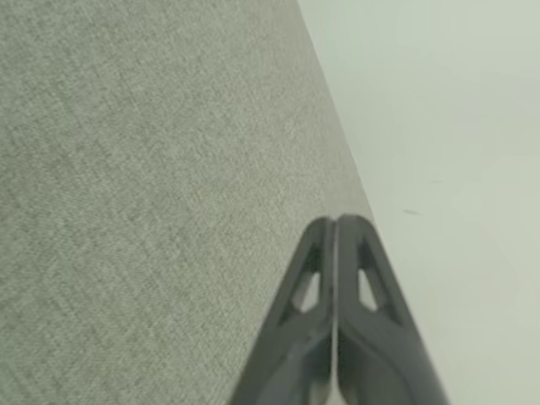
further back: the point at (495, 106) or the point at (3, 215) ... point at (495, 106)
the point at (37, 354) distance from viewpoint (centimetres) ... 16.9
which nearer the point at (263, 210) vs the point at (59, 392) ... point at (59, 392)
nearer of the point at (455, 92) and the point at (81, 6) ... point at (81, 6)
